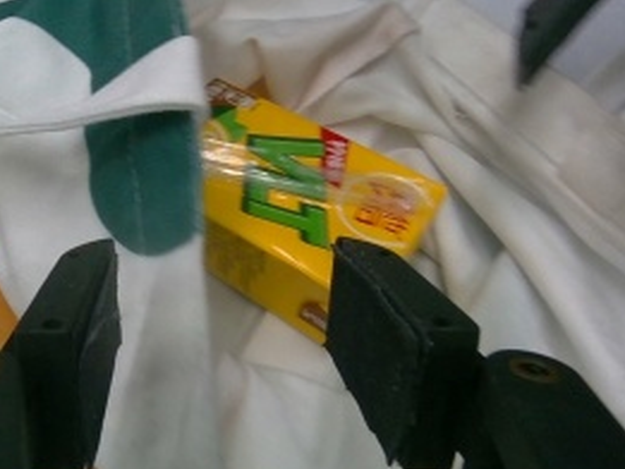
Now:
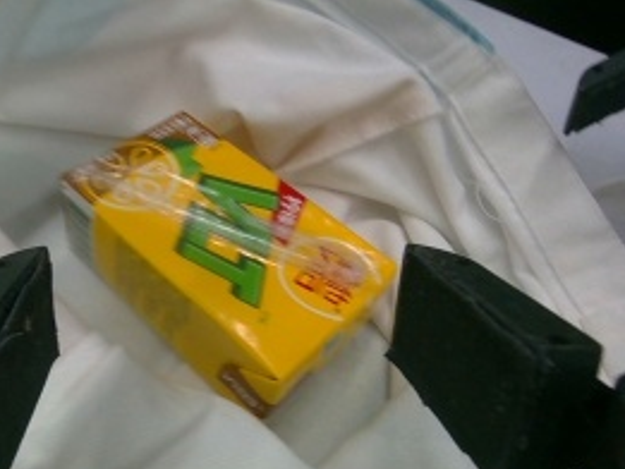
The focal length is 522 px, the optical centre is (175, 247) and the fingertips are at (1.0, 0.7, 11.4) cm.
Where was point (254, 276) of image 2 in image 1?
[317, 220]
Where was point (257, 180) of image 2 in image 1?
[300, 131]
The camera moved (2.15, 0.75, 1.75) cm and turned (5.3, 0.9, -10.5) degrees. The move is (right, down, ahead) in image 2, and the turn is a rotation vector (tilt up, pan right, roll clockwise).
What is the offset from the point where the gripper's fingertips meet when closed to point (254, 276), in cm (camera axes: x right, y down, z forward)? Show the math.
Same point in image 1: (317, 220)
Lens distortion: small
Corrected for the turn = (317, 220) rotated by (-5.3, -0.9, 10.5) degrees = (307, 294)
Disparity in x = 307 − 254 = 53 px
Pixels from centre = 307 − 175 = 132 px
Depth = (focal length × move right − pixels from centre × move ahead) / disparity = (522 × 2.15 − 132 × 1.75) / 53 = (1122.3 − 231) / 53 = 891.3 / 53 = 16.8 cm
Right of the camera = (x − centre x) × depth / focal length = (254 − 175) × 16.8 / 522 = 2.5 cm
Down from the camera = (y − centre y) × depth / focal length = (276 − 247) × 16.8 / 522 = 0.9 cm
From the fingertips = (right, down, depth) − fingertips = (2.5, 0.9, 16.8) − (1.0, 0.7, 11.4) = (1.5, 0.2, 5.4) cm
Would the fingertips close on that exact spot? no
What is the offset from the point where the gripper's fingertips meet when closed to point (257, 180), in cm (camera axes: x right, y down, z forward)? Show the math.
Same point in image 1: (300, 131)
Lens distortion: small
Corrected for the turn = (300, 131) rotated by (-5.3, -0.9, 10.5) degrees = (304, 204)
Disparity in x = 304 − 257 = 47 px
Pixels from centre = 304 − 175 = 129 px
Depth = (focal length × move right − pixels from centre × move ahead) / disparity = (522 × 2.15 − 129 × 1.75) / 47 = (1122.3 − 225.75) / 47 = 896.55 / 47 = 19.1 cm
Right of the camera = (x − centre x) × depth / focal length = (257 − 175) × 19.1 / 522 = 3.0 cm
Down from the camera = (y − centre y) × depth / focal length = (180 − 247) × 19.1 / 522 = -2.5 cm
From the fingertips = (right, down, depth) − fingertips = (3.0, -2.5, 19.1) − (1.0, 0.7, 11.4) = (2.0, -3.2, 7.7) cm
Would the fingertips close on that exact spot? no
